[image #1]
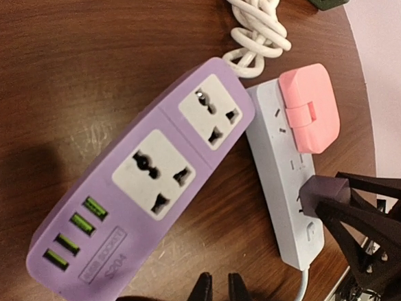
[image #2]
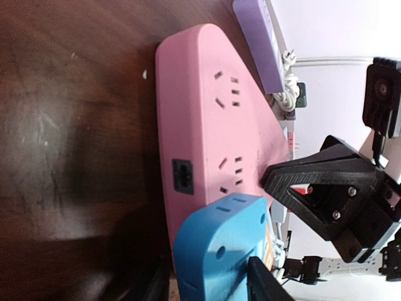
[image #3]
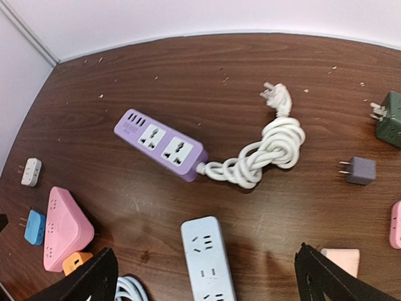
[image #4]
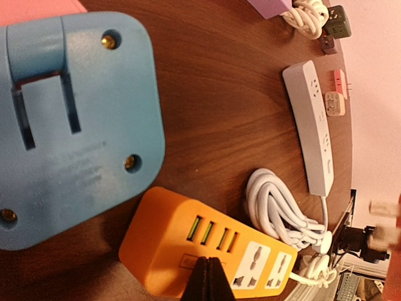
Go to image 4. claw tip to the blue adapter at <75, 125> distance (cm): 8.4
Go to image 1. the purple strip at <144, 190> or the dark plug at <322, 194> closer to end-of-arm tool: purple strip
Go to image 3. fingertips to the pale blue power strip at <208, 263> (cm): 14.2
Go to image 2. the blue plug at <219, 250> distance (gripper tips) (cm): 2.6
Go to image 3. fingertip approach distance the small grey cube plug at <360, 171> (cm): 12.1
